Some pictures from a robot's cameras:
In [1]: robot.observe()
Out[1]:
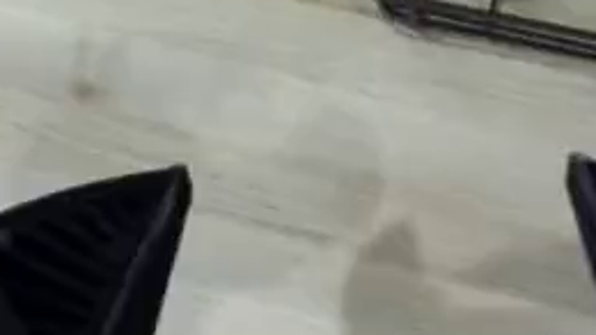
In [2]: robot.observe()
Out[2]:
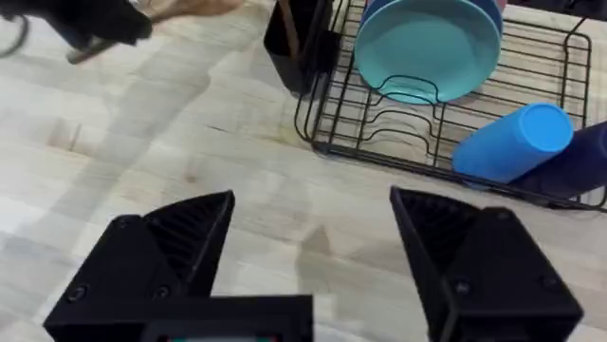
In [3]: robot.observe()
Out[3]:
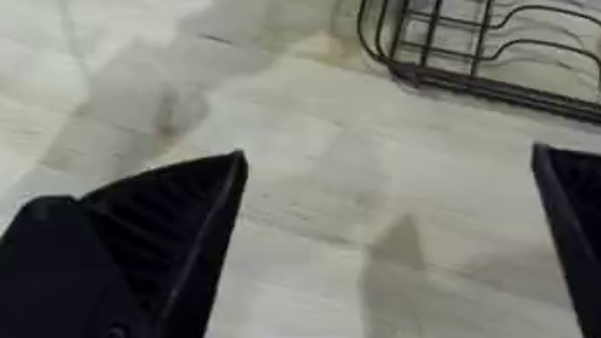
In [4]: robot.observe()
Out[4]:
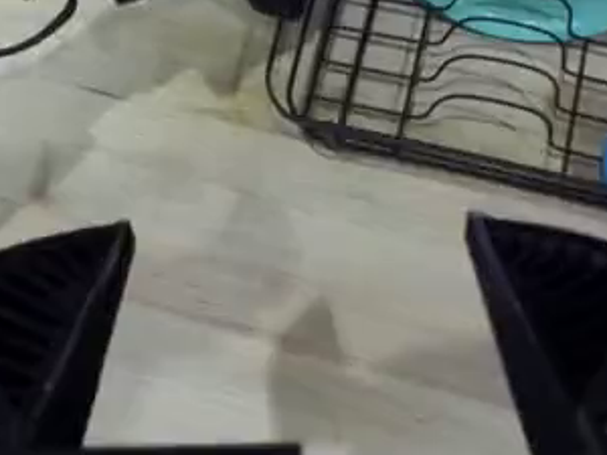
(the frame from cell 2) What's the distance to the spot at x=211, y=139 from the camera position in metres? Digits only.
0.529

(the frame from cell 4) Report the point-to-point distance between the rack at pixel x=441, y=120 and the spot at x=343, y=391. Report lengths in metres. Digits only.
0.195

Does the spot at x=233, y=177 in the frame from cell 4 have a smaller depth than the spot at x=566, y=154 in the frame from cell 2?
nope

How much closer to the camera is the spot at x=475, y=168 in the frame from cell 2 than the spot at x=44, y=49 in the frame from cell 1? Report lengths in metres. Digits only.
0.093

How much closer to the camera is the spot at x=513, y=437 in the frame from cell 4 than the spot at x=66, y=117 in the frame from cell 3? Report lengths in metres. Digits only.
0.074

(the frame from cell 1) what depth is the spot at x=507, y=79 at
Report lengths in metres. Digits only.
0.482

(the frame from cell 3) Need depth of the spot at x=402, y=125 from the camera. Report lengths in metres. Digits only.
0.499

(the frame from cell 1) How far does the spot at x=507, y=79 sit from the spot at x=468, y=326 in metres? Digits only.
0.144

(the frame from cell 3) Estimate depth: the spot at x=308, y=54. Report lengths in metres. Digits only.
0.522

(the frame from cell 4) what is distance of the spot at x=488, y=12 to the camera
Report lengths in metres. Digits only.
0.509

